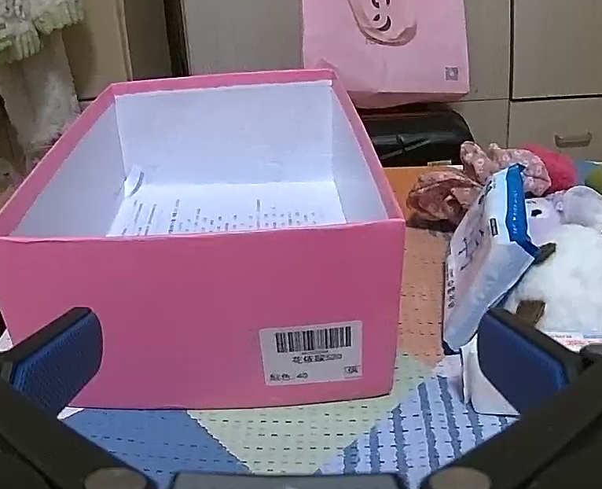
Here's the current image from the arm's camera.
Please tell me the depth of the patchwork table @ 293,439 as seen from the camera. Looks like 293 mm.
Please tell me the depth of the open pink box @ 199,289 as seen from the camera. Looks like 269 mm.
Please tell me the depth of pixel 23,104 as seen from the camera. Looks like 1205 mm.
